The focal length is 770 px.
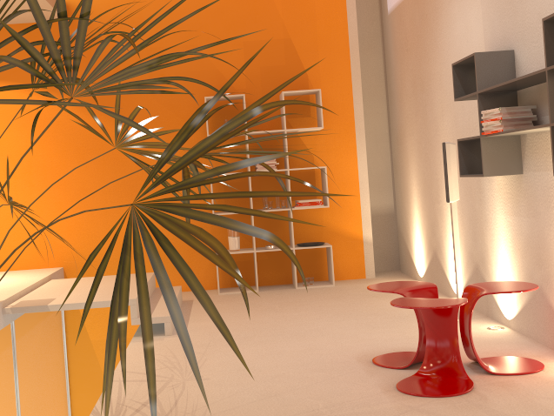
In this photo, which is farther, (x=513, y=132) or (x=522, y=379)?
(x=513, y=132)

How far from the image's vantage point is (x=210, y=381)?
176 inches

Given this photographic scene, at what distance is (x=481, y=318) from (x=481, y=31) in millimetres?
2086

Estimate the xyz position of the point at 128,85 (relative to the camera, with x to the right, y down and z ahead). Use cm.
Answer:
(-50, -41, 257)

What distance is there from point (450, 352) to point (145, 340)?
283 centimetres

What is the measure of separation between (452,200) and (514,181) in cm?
69

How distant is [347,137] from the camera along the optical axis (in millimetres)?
8230

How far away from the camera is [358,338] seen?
540 cm

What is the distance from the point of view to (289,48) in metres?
8.15

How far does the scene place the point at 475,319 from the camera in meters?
5.79

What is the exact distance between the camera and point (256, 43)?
8123 millimetres

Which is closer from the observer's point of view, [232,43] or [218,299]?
[218,299]

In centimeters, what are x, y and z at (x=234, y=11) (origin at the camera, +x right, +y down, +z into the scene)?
(-45, -208, 809)

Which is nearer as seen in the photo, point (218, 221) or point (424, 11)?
point (218, 221)

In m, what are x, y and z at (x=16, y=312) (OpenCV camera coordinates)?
(-1.97, 0.79, 5.78)

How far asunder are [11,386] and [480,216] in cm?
386

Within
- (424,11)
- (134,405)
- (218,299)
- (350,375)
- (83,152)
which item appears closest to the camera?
(134,405)

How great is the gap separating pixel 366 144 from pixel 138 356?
4.38 meters

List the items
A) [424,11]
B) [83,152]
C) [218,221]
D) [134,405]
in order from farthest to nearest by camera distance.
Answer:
1. [83,152]
2. [424,11]
3. [134,405]
4. [218,221]

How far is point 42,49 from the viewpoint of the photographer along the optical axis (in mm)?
2759

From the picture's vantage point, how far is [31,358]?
672cm

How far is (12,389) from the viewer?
19.9ft

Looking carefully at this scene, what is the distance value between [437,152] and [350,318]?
172cm
